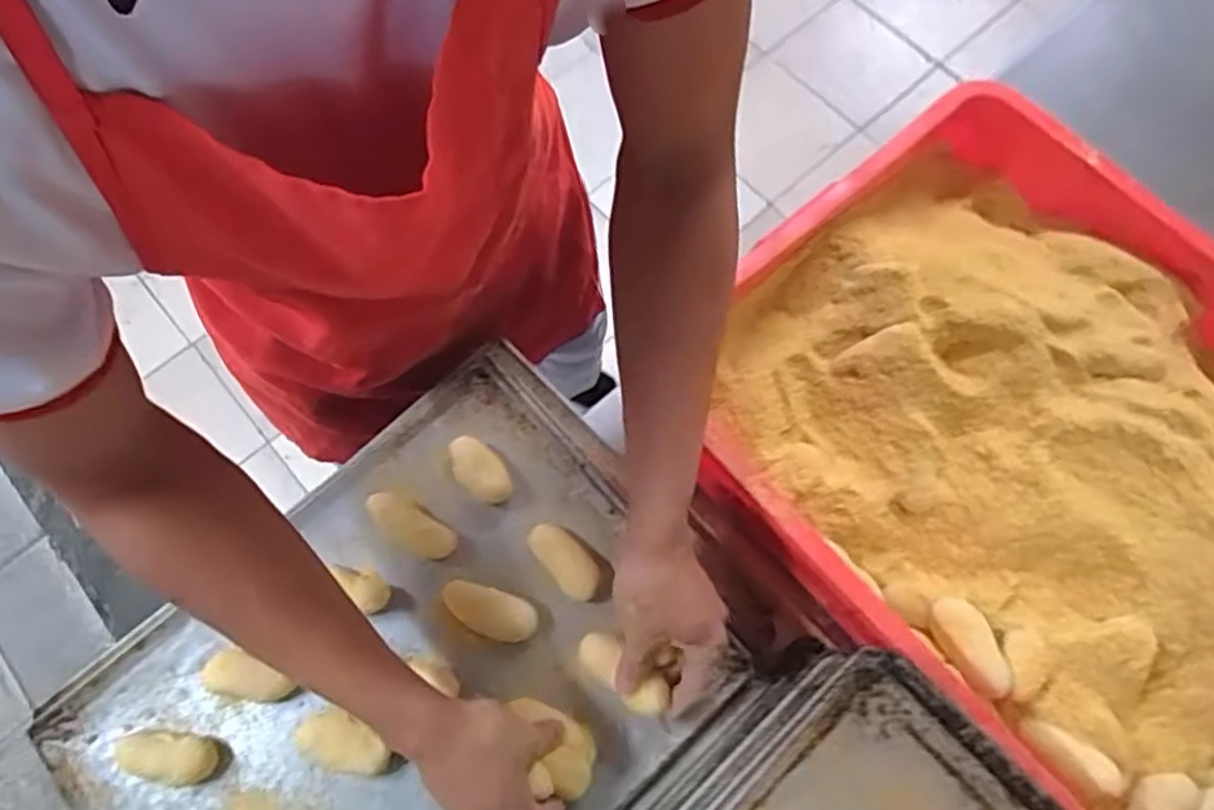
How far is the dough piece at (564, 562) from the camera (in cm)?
57.2
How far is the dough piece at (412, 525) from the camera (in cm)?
58.8
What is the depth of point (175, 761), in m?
0.521
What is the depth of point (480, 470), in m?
0.591
